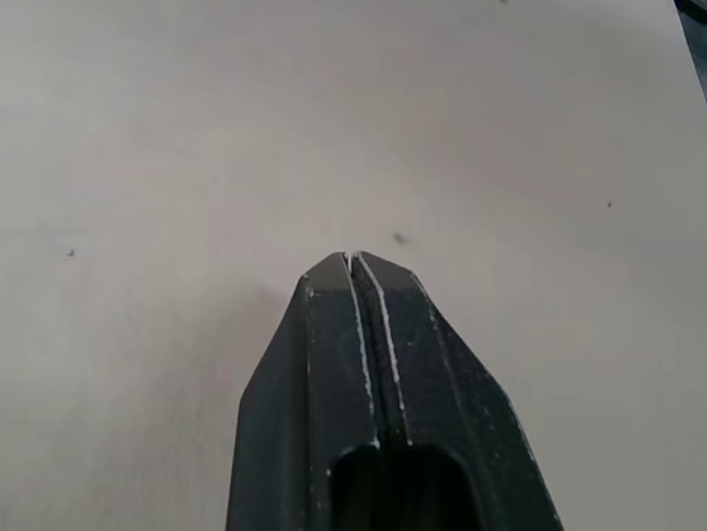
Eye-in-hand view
- Which is nearer to the camera, would you say: the point at (160, 199) or the point at (452, 377)?
- the point at (452, 377)
- Give me the range from the camera to the point at (303, 303).
- 3.0 in
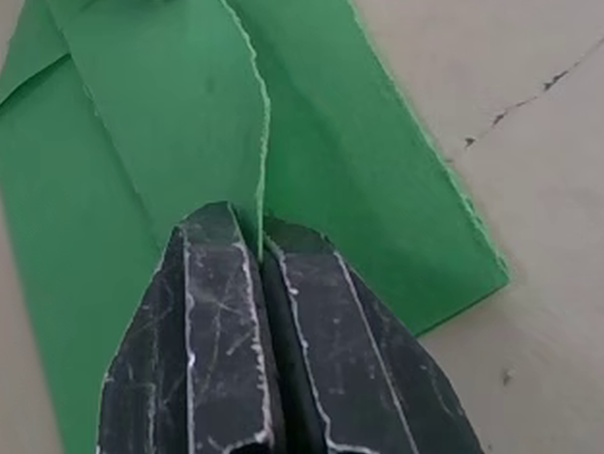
- Which is nearer to the camera, would you say: the point at (54, 163) or the point at (359, 10)?
- the point at (359, 10)
- Give me the range from the camera to the point at (516, 170).
- 3.7 in
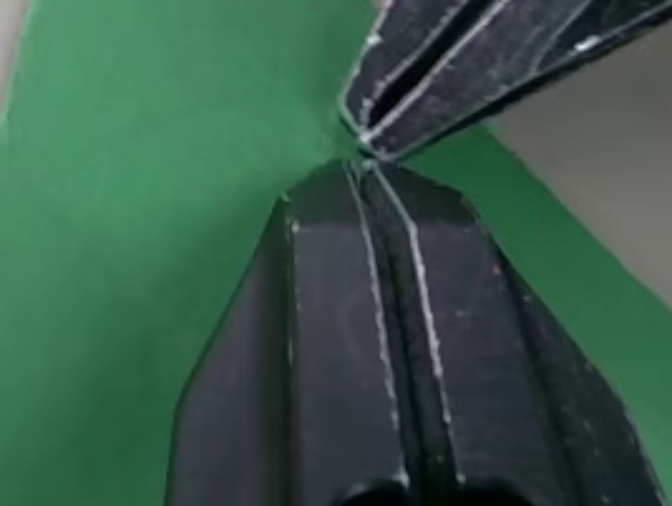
- Give me the range from the camera to the point at (104, 310).
- 3.8 in
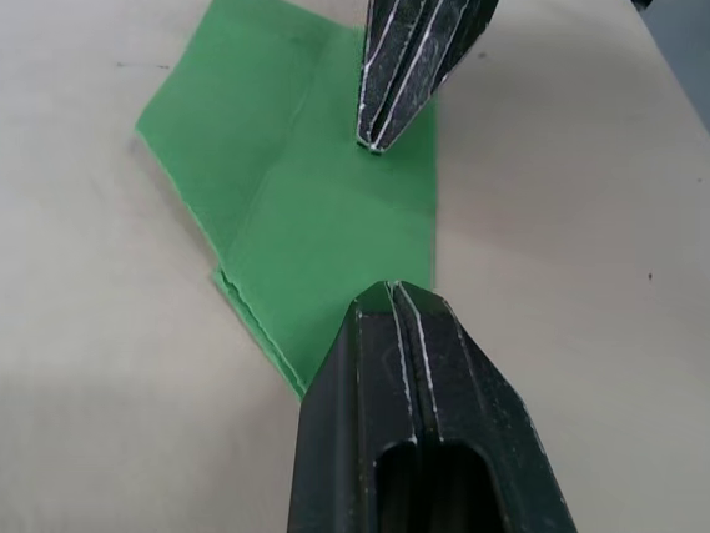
- Give me the range from the camera to the point at (43, 217).
- 4.1 in
